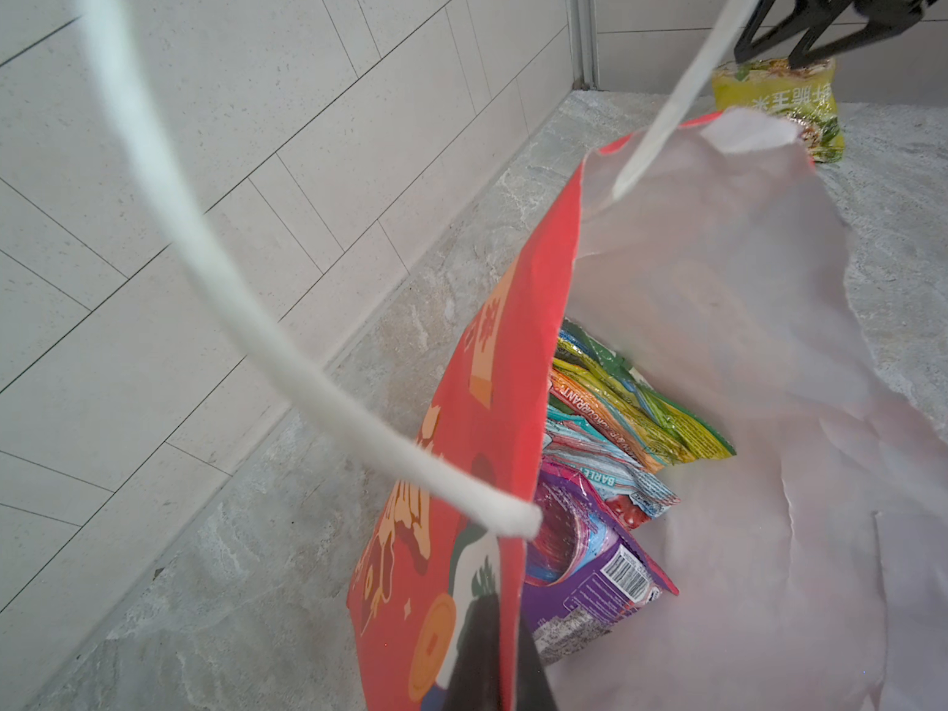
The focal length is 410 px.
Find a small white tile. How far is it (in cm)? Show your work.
Location: (52, 616)
Opposite edges: (44, 568), (99, 622)
Apparent size = √((99 − 44)² + (622 − 568)²) = 77 px
Actual size ≈ 8.0 cm
Distance from the camera = focal length × actual size ÷ apparent size = 410 × 8.0 ÷ 77 = 42.6 cm
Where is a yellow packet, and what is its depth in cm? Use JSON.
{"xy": [790, 93], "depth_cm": 46.1}
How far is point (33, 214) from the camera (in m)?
0.308
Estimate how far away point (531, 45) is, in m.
0.638
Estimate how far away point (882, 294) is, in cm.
36.5
